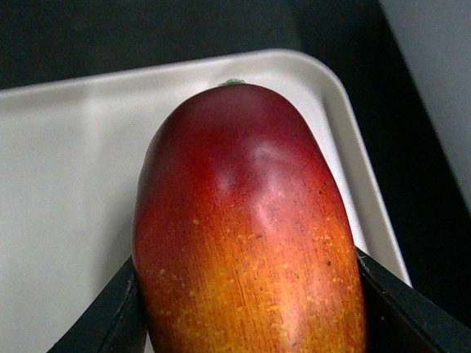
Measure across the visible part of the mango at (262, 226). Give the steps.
Real size: about 5.4 cm
Endpoints: (134, 226), (349, 226)
Size in the image = 349 - 134 = 215 px
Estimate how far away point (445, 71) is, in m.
0.128
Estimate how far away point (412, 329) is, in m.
0.068
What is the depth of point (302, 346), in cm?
6.6
